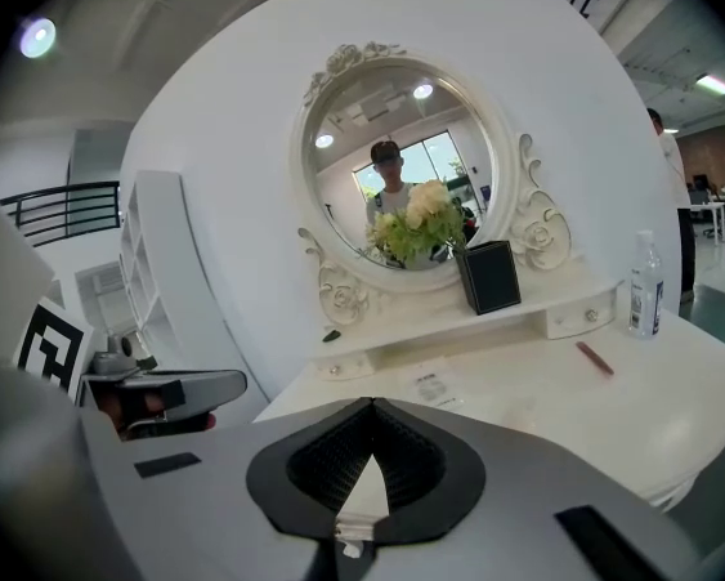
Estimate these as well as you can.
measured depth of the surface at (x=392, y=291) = 48.1 cm
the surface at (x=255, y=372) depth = 89.6 cm
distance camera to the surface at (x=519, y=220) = 33.2 cm
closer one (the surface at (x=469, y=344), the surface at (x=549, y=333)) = The surface at (x=549, y=333)
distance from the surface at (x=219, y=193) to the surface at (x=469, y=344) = 101.2 cm
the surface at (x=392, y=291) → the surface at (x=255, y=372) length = 86.1 cm
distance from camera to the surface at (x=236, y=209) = 64.3 cm
